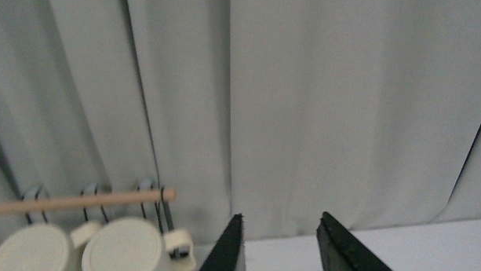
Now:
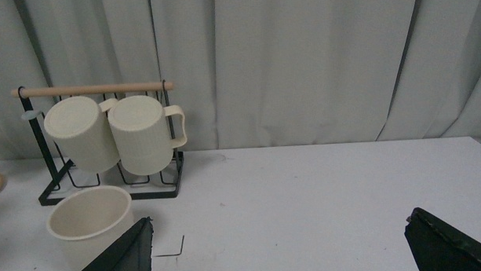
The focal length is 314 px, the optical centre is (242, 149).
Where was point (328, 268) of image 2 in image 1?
out of view
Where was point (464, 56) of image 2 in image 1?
out of view
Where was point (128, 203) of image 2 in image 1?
out of view
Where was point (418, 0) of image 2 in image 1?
out of view
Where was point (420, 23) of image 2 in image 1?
out of view
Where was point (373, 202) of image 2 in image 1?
out of view
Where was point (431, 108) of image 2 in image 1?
out of view
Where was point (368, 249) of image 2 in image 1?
out of view
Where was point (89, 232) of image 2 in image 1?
out of view
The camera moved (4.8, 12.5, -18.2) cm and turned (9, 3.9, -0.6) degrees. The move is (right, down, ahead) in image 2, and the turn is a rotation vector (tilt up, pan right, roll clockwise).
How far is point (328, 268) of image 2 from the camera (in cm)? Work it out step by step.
Match in image 1: out of view, so can't triangulate
Depth: about 40.0 cm
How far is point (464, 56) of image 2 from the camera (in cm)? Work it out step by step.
Match in image 1: out of view, so can't triangulate
Depth: about 55.6 cm
